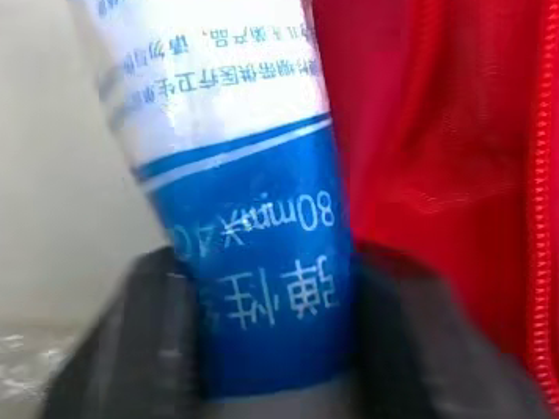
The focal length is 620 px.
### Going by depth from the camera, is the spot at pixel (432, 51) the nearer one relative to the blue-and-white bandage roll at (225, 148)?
no

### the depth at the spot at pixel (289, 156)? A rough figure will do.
8 cm

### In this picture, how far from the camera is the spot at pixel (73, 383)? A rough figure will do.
6 cm

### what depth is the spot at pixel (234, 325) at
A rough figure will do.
8 cm

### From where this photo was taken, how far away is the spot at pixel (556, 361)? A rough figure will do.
9 cm

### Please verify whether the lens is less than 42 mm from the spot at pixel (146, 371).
no

